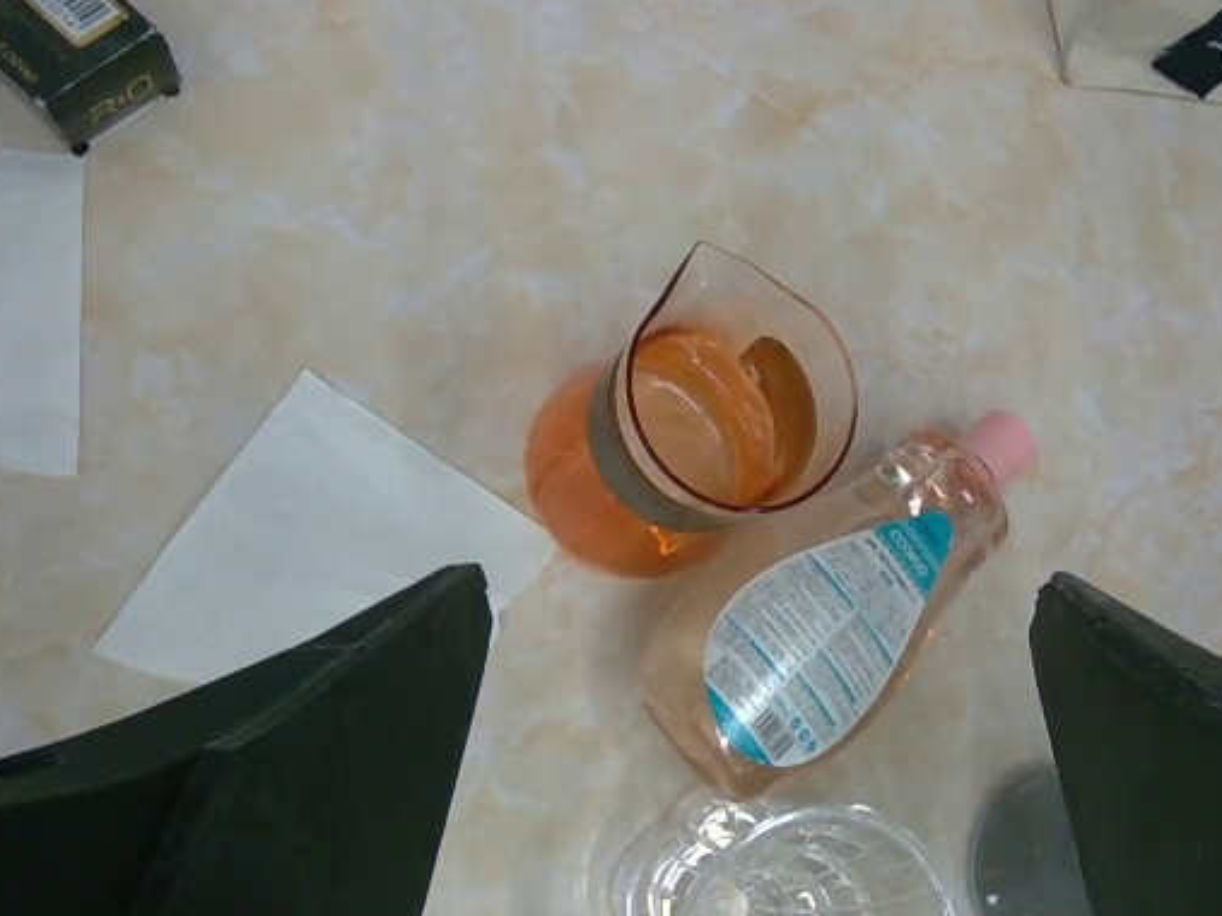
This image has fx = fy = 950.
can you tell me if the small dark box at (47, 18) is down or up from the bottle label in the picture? Up.
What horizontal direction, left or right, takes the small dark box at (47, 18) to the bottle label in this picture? Right.
